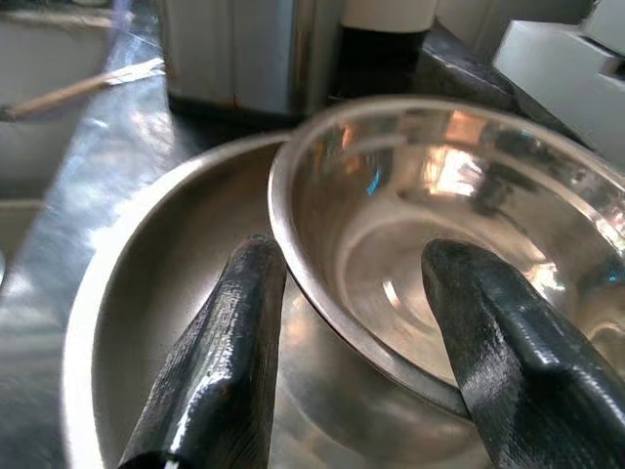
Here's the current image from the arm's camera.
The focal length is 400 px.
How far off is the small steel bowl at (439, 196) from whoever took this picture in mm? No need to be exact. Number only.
181

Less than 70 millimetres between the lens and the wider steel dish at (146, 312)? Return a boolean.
false

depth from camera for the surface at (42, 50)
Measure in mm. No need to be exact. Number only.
382

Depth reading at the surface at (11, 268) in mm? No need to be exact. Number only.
156

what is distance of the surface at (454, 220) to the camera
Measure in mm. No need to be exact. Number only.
179

